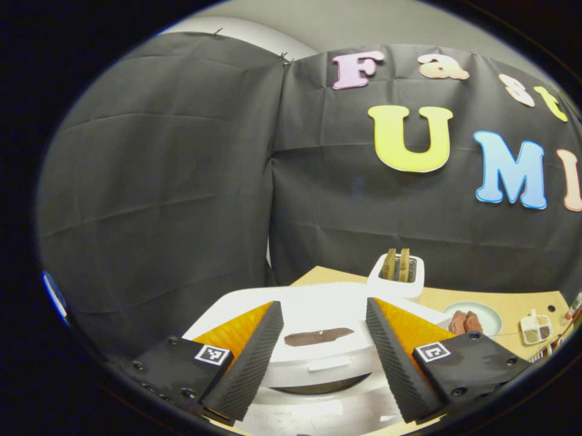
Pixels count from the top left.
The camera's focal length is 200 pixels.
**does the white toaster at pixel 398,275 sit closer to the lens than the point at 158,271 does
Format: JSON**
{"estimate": true}

